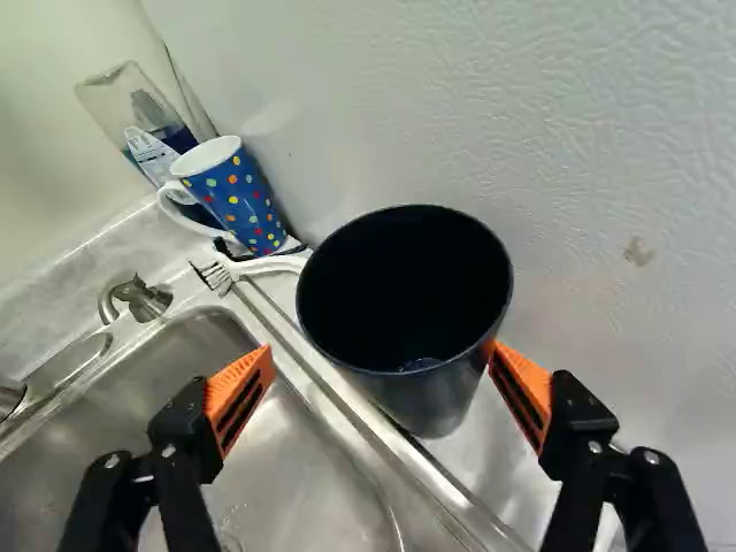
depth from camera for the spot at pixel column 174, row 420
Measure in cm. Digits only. 10.6
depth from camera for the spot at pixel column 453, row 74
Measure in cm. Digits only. 10.6
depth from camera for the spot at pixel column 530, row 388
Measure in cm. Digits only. 13.0
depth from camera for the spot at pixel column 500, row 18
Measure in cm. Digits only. 8.4
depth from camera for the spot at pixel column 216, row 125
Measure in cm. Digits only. 36.9
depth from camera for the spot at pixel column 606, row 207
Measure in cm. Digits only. 9.8
